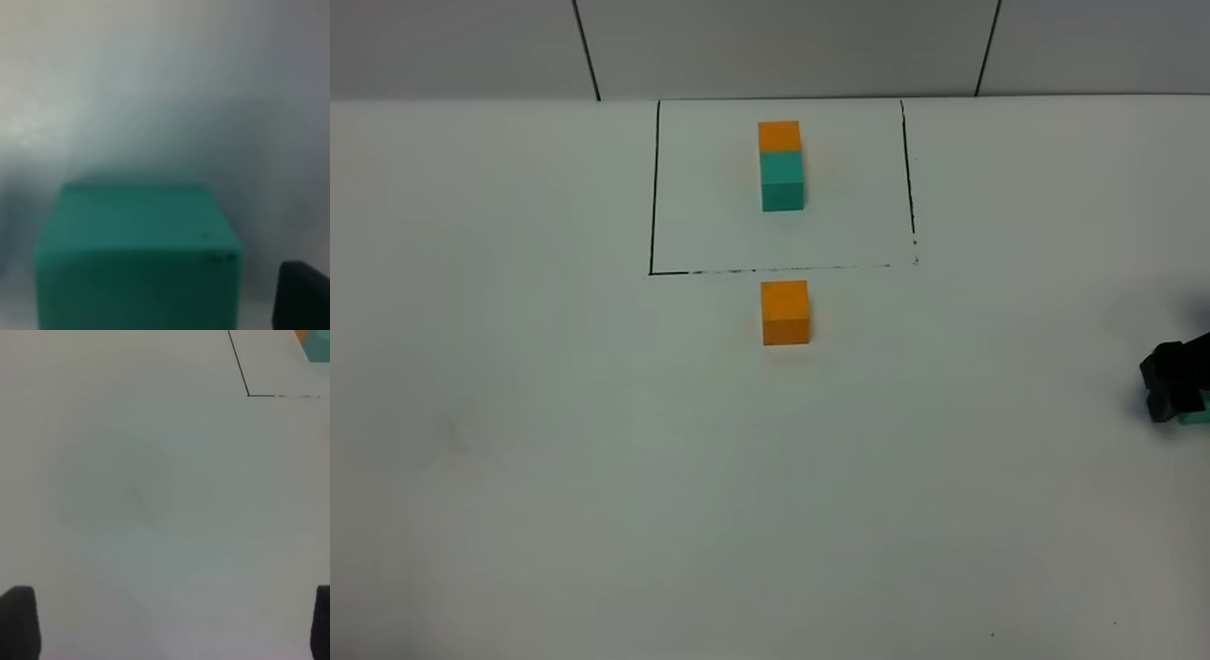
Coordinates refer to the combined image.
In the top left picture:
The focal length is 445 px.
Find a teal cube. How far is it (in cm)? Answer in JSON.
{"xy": [136, 250], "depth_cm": 8.7}
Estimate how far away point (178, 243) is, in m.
0.09
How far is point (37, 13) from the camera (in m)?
0.11
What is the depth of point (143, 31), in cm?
11.1
